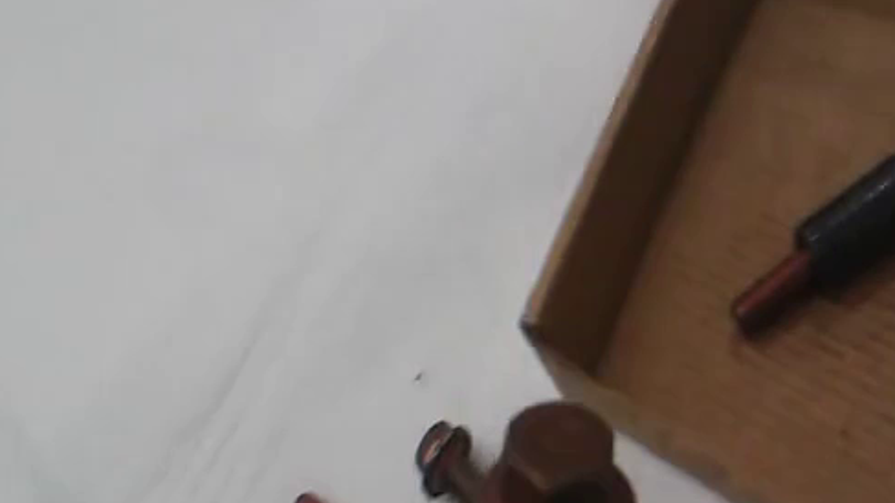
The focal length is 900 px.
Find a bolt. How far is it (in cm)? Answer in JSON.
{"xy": [894, 199], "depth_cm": 25.0}
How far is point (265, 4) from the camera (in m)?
0.378
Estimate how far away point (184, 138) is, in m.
0.369
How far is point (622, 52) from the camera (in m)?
0.305
